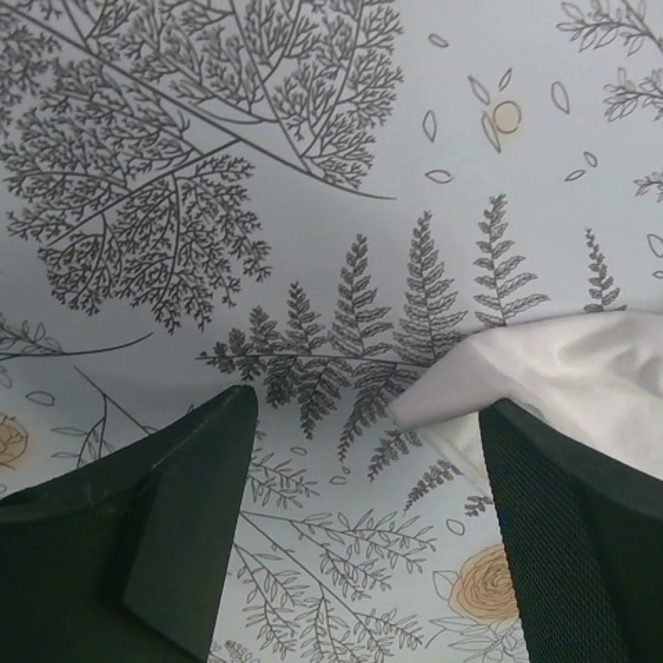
The separation between the fingertips and the table cover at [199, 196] measures 6.8 cm.
